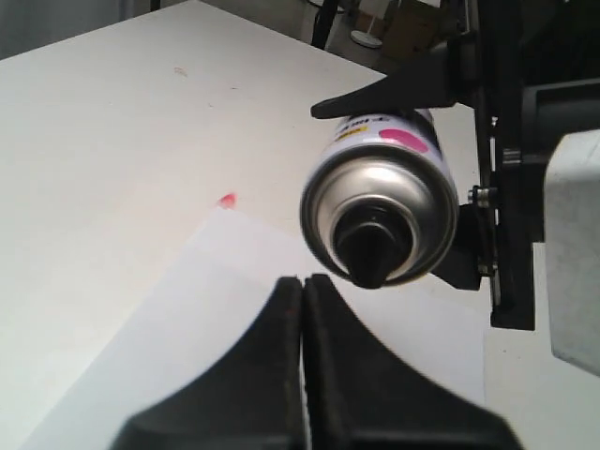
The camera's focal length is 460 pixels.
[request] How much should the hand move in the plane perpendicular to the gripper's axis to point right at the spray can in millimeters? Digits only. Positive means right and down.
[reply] 26, -18
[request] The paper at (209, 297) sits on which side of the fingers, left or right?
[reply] left
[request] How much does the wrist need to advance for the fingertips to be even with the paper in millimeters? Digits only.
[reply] 172
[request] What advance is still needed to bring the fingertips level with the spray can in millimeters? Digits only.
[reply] 43
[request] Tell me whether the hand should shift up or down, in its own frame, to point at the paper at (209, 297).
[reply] down
